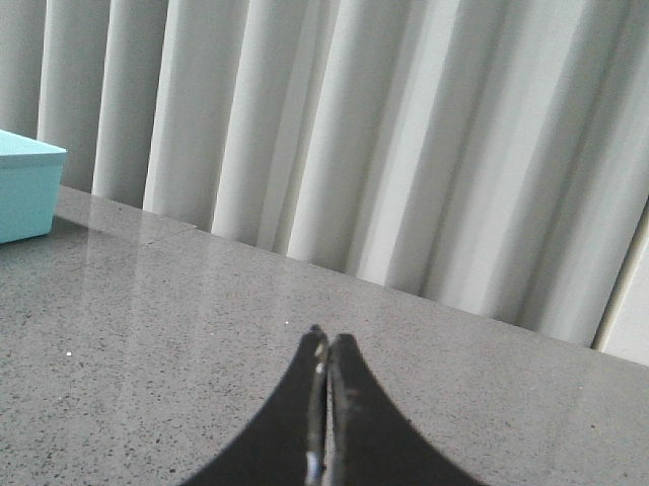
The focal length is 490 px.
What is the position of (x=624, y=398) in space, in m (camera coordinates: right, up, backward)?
(0.302, -0.170, -0.511)

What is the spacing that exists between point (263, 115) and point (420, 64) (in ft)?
0.736

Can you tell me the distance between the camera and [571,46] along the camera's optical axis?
563 millimetres

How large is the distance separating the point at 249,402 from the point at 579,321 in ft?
1.490

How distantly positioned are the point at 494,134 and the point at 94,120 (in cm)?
62.4

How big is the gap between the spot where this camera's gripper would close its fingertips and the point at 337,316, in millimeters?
438

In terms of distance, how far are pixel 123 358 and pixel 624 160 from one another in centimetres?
57.1

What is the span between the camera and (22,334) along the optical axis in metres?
0.390

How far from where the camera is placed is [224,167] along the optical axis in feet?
2.359

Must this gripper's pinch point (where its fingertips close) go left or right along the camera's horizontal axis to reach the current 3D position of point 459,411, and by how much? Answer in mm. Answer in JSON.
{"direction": "right", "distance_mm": 110}

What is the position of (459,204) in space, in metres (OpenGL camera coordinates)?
(0.178, 0.038, -0.674)

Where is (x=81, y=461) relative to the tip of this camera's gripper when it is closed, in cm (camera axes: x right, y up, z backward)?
(-14.2, -9.9, -16.9)

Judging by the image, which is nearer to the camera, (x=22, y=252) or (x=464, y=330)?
(x=22, y=252)

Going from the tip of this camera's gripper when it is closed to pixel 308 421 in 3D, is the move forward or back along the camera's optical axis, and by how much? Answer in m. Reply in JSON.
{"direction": "back", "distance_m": 0.040}

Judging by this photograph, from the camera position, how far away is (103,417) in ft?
1.061

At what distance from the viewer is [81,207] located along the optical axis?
71.9 centimetres

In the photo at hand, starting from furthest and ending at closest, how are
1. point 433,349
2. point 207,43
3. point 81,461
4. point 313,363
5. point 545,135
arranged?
1. point 207,43
2. point 545,135
3. point 433,349
4. point 81,461
5. point 313,363

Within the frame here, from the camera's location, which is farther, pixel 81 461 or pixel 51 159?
pixel 51 159

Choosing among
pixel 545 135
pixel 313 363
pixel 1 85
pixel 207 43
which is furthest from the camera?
pixel 1 85

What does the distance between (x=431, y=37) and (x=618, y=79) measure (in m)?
0.222

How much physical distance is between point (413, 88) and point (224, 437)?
1.558ft

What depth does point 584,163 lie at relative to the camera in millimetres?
623

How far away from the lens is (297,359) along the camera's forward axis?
0.320 ft

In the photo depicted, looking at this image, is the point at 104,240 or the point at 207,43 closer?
the point at 104,240

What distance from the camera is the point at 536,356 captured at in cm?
56.6

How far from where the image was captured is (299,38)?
685 mm

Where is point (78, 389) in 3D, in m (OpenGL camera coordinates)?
(-0.171, -0.108, -0.343)
